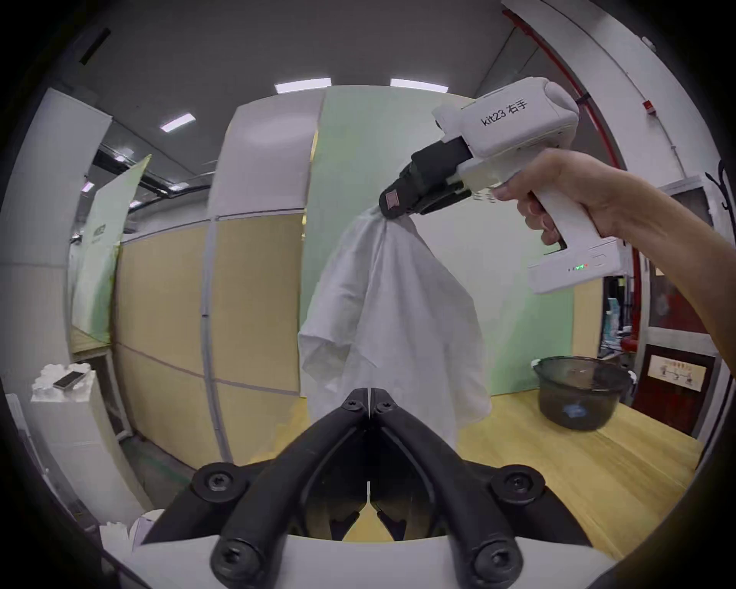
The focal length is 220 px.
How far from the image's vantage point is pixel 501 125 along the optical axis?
4.44 inches

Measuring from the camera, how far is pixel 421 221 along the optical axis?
70.6cm

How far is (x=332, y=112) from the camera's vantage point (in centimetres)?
72.1

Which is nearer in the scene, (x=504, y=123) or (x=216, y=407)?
(x=504, y=123)

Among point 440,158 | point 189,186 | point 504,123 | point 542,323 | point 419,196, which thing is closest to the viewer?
point 504,123

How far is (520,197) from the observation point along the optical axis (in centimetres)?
14.3

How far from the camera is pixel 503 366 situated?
2.249 feet

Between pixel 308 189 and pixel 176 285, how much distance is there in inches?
28.38

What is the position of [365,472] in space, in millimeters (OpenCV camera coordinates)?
(-1, 88, 85)

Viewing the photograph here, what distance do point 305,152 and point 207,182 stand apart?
555.3cm

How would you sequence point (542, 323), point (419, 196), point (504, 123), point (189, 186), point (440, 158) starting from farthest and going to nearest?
1. point (189, 186)
2. point (542, 323)
3. point (419, 196)
4. point (440, 158)
5. point (504, 123)

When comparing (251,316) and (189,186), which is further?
(189,186)

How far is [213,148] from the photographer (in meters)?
3.63

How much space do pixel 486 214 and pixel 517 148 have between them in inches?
27.37

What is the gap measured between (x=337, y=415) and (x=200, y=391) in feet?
3.40

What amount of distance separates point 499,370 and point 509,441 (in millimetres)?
316

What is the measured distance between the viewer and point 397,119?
2.360 ft

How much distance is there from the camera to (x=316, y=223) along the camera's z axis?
0.71m

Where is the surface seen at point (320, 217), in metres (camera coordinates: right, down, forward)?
(-0.166, -0.268, 0.708)

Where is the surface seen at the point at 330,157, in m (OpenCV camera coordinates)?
(-0.145, -0.527, 0.715)

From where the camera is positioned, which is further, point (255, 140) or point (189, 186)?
point (189, 186)

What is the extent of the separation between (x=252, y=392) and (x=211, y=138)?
5944mm

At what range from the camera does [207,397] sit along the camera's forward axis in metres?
0.71
